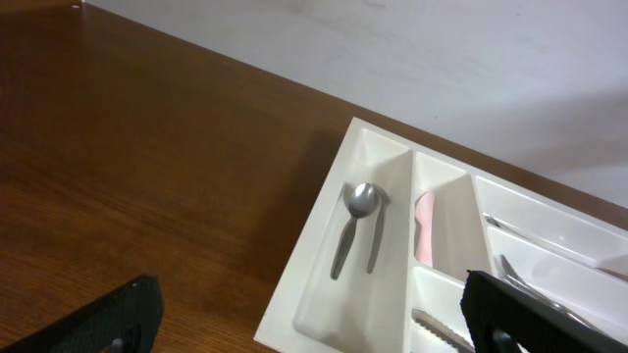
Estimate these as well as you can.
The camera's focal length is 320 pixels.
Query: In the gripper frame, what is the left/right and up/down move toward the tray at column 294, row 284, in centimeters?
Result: Left by 1.0 centimeters; down by 5.9 centimeters.
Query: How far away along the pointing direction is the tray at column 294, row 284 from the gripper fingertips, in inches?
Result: 2.4 inches.
